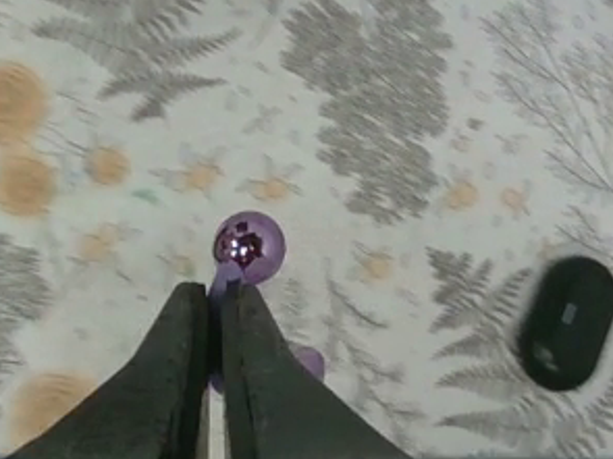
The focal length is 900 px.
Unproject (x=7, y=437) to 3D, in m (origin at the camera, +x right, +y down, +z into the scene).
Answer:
(-0.129, 0.089, 0.380)

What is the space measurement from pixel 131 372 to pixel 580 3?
44.8 cm

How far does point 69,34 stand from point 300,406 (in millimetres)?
362

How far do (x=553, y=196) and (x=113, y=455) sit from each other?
16.36 inches

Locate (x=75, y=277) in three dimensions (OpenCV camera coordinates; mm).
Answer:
(-105, 21, 399)

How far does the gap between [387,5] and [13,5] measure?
187 mm

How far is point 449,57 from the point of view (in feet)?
1.531

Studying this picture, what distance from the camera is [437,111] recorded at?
45.9 centimetres

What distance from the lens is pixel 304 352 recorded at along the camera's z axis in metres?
0.420

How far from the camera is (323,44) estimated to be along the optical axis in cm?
45.0

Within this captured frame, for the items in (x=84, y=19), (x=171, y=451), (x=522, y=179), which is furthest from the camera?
(x=522, y=179)

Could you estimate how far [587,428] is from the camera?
0.449 metres

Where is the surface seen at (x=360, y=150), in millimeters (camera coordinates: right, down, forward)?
(25, -39, 445)

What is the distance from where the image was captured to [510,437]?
438mm

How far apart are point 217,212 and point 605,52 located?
0.229 m

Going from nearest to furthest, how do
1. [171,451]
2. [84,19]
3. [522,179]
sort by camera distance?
[171,451]
[84,19]
[522,179]

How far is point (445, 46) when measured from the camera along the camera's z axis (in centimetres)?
46.7

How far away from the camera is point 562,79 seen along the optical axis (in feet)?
1.578

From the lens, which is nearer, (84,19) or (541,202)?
(84,19)

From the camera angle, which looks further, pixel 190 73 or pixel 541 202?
pixel 541 202

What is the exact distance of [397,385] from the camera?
0.429 m
